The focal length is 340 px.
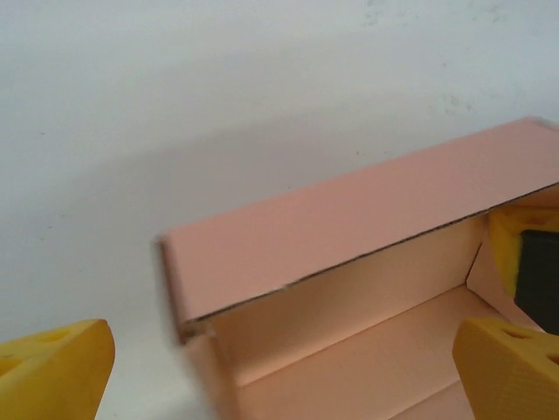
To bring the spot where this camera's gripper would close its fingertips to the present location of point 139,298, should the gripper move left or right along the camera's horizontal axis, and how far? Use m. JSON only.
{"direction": "left", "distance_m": 0.088}

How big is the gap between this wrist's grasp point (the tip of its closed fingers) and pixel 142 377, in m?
0.15

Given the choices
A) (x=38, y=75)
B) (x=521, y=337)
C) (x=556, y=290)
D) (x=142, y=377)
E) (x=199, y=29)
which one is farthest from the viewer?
(x=199, y=29)

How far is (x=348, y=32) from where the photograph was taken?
330 millimetres

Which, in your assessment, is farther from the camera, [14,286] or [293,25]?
[293,25]

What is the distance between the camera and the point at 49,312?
202mm

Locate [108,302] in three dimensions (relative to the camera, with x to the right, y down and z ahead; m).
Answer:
(-0.103, 0.057, 0.210)

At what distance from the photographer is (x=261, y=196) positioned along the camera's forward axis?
25.2cm

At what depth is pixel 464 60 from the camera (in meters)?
0.34

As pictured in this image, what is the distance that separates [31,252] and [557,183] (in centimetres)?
27.1

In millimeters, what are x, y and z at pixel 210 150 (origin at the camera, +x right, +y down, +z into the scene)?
(-50, -45, 259)

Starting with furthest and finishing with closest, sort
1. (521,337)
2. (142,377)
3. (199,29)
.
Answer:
(199,29), (142,377), (521,337)

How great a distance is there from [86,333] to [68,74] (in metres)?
0.25

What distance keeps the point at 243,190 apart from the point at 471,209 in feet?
0.54

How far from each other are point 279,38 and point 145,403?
301 mm

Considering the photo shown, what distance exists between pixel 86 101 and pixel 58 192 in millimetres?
75

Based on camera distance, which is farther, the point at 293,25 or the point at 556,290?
the point at 293,25

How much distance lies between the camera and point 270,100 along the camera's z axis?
0.28m

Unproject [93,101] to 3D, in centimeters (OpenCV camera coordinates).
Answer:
(-13.8, -8.2, 25.7)

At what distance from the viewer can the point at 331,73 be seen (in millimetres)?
307

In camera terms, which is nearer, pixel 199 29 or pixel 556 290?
pixel 556 290

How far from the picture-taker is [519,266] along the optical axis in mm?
117

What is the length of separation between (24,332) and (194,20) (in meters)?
0.27

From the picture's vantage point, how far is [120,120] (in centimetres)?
25.6

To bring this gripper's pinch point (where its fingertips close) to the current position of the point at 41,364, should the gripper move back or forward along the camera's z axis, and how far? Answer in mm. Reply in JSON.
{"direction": "back", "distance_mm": 25}

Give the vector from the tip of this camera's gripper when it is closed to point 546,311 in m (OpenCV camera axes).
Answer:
(0.085, -0.002, 0.016)

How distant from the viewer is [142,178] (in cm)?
24.2
